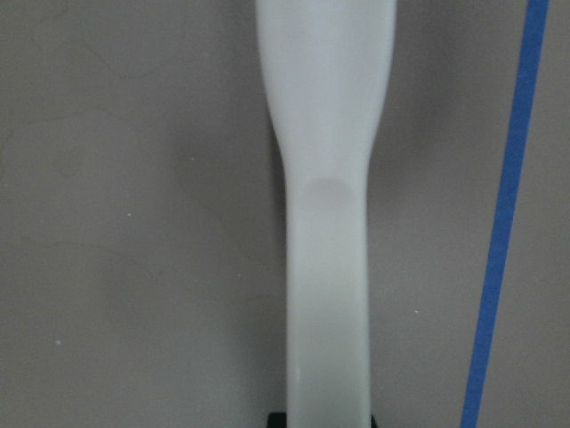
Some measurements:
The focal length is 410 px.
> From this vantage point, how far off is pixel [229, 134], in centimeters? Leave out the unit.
21.5
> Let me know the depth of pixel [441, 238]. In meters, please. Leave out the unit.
0.226
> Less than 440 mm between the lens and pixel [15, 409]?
yes
